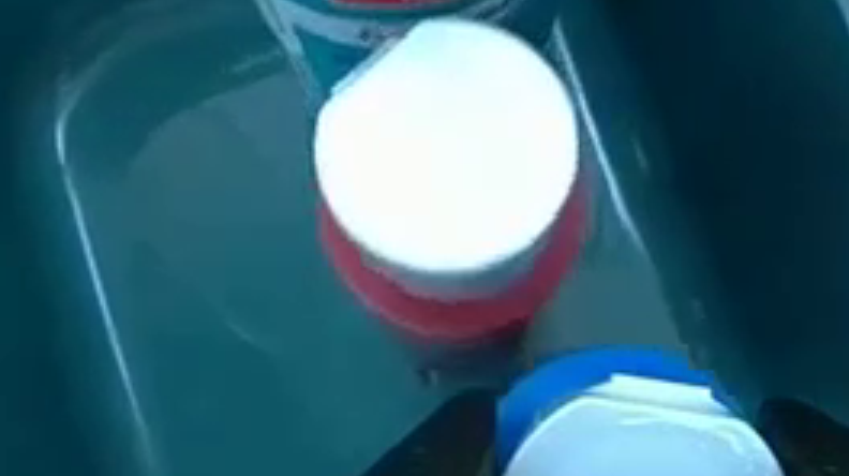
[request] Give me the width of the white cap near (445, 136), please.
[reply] 1.0 inches
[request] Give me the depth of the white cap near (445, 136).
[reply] 4.1 inches
